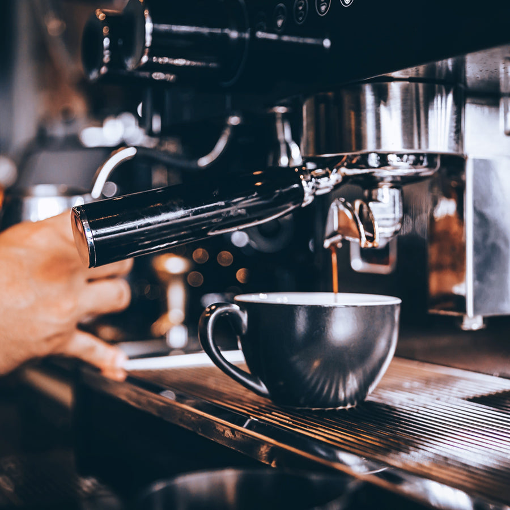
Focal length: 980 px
Figure out the length of the black coffee cup at column 307, row 345.
1) 10.7 cm
2) 6.3 cm
Answer:
1
Tell me the width of the cup handle at column 214, row 350 in the real world. Measure in cm.
Answer:
2.6 cm
Estimate the actual length of the cup handle at column 214, row 350.
1) 3.7 cm
2) 5.7 cm
3) 13.3 cm
4) 8.7 cm
Answer:
2
From where this photo was taken, how far away is the cup handle at column 214, row 350?
1) 111.7 cm
2) 54.9 cm
Answer:
2
